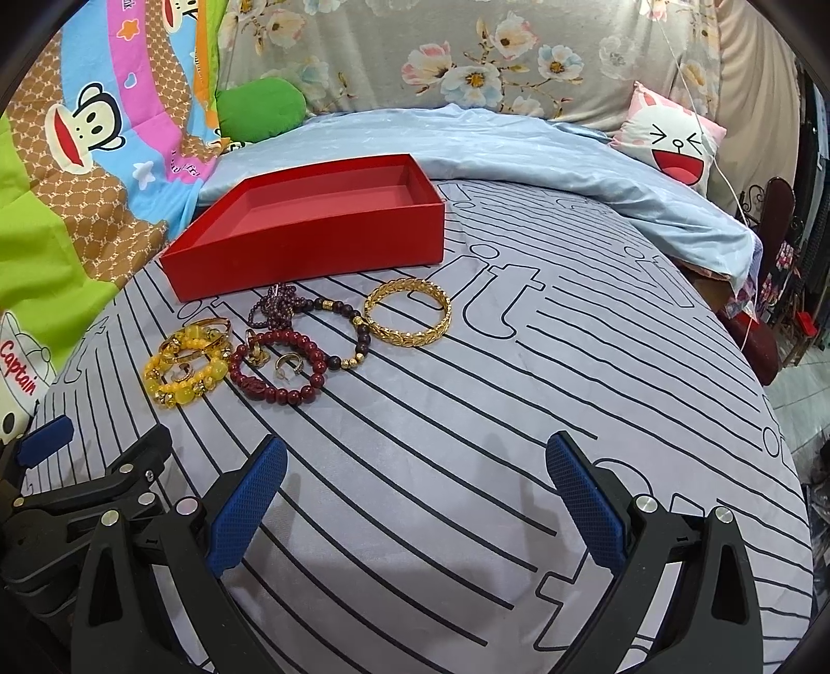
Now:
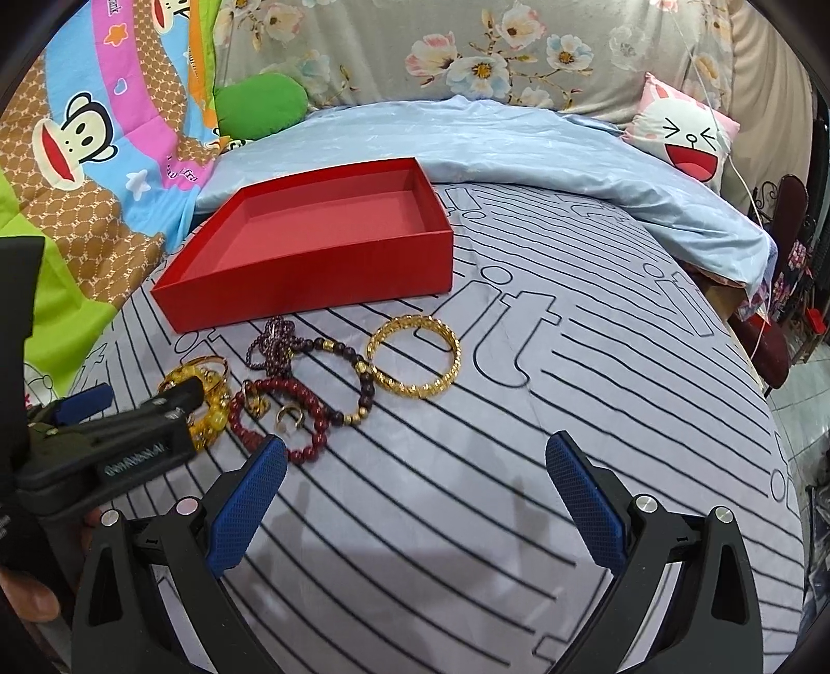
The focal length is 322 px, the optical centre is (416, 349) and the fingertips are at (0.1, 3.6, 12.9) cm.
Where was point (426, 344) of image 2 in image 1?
[419, 304]
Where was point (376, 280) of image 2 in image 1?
[373, 251]
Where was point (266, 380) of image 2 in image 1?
[268, 333]
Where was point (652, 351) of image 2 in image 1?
[633, 315]
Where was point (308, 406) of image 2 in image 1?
[308, 352]
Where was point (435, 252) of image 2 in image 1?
[428, 225]
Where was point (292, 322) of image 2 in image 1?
[293, 287]
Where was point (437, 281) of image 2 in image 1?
[429, 253]
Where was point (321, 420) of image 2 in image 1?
[319, 362]
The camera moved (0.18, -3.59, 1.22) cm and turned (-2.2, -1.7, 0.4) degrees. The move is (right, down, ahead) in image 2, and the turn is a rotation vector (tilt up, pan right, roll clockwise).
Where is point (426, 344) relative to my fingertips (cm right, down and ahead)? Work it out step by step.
Match in image 1: (419, 304)
Lens distortion: small
Corrected for the turn = (419, 304) rotated by (2.2, 1.7, -0.4) degrees = (428, 291)
Parallax in y = 291 - 344 = -53 px
Pixels from centre = 291 - 349 = -58 px
Depth = (focal length * move down - pixels from centre * move ahead) / parallax = (322 * (-3.59) - (-58) * 1.22) / (-53) = (-1155.98 - (-70.76)) / (-53) = -1085.22 / (-53) = 20.5 cm
Right of the camera = (x - centre x) * depth / focal length = (426 - 416) * 20.5 / 322 = 0.6 cm
Down from the camera = (y - centre y) * depth / focal length = (344 - 349) * 20.5 / 322 = -0.3 cm
Offset = (right, down, depth) - fingertips = (0.6, -0.3, 20.5) - (0.1, 3.6, 12.9) = (0.5, -3.9, 7.6) cm
If I closed now, would that point be between the fingertips? no
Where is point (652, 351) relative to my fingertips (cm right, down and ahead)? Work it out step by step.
Match in image 1: (633, 315)
Lens distortion: too large to triangulate
Estimated depth ~ 18.5 cm
Right of the camera ~ 16.8 cm
Down from the camera ~ 0.2 cm
Offset = (right, down, depth) - fingertips = (16.8, 0.2, 18.5) - (0.1, 3.6, 12.9) = (16.7, -3.4, 5.6) cm
If I closed now, would that point be between the fingertips? no
